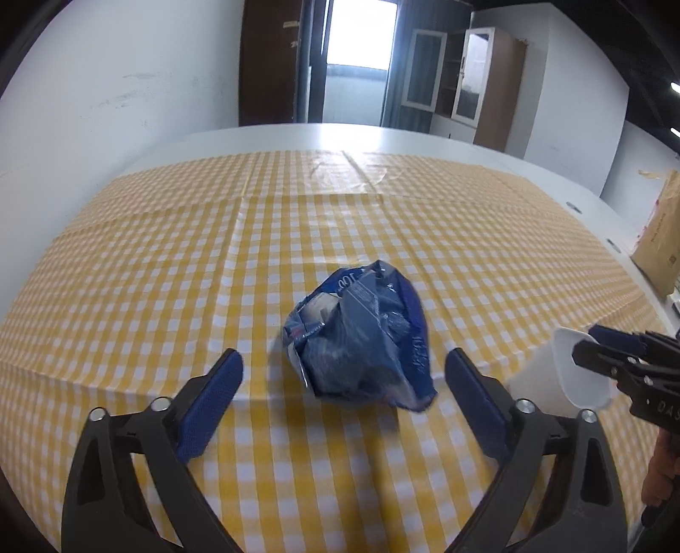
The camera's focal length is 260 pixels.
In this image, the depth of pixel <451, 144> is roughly 787 mm.
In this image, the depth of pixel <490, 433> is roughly 64 mm.
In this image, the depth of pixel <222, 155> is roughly 486 mm.
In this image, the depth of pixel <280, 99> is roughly 1655 mm.
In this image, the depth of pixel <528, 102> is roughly 1440 mm.
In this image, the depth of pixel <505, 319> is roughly 208 mm.
